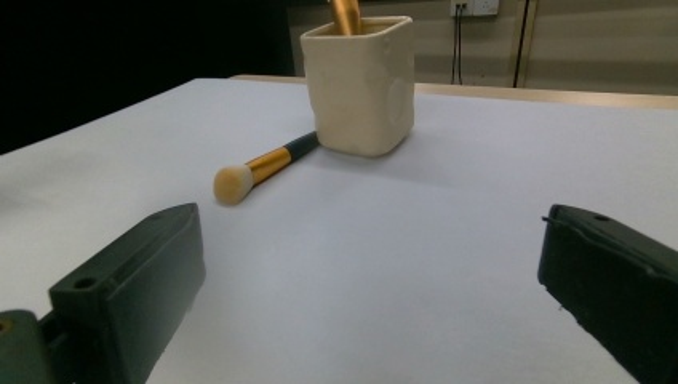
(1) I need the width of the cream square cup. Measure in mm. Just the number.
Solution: 94
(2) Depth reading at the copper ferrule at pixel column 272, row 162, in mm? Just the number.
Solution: 316
